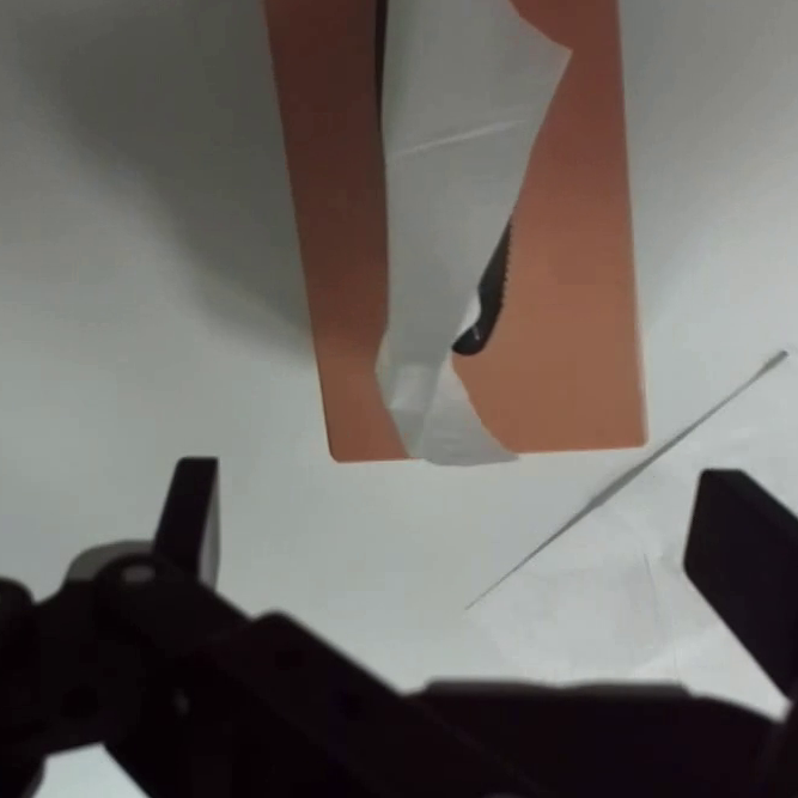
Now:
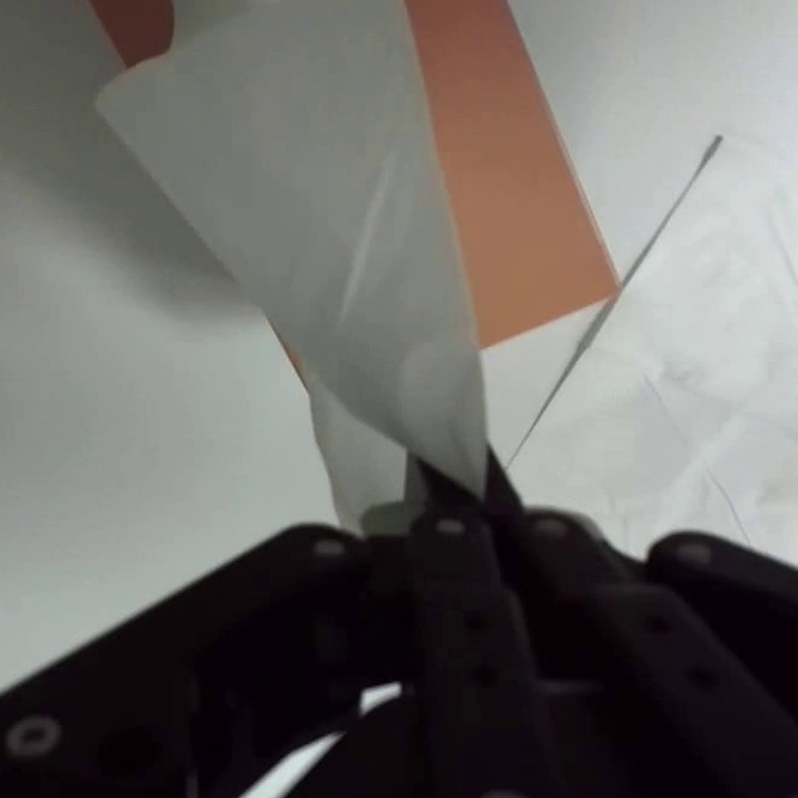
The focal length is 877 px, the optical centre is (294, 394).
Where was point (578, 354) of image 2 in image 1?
[589, 508]
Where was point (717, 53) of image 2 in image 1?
out of view
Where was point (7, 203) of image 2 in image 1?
[122, 185]
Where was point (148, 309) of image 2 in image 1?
[209, 323]
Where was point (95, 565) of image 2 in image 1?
[66, 544]
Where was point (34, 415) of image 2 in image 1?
[68, 383]
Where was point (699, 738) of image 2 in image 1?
on the gripper
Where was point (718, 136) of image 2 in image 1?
[783, 352]
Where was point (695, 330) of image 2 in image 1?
hidden
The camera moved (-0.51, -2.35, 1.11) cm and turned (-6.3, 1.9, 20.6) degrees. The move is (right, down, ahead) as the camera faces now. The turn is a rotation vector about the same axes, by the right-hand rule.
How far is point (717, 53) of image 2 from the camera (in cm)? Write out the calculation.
In image 1: out of view, so can't triangulate
Depth by eye ≈ 37.0 cm
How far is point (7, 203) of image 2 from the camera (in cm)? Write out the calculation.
In image 1: (122, 185)
Lens distortion: small
With the camera's turn undone = (122, 185) rotated by (6.3, -1.9, -20.6) degrees = (4, 163)
Parallax in y = 163 - 203 = -40 px
Pixels from centre = 163 - 394 = -231 px
Depth = (focal length * move down - pixels from centre * move ahead) / parallax = (877 * (-2.35) - (-231) * 1.11) / (-40) = (-2060.95 - (-256.41)) / (-40) = -1804.54 / (-40) = 45.1 cm
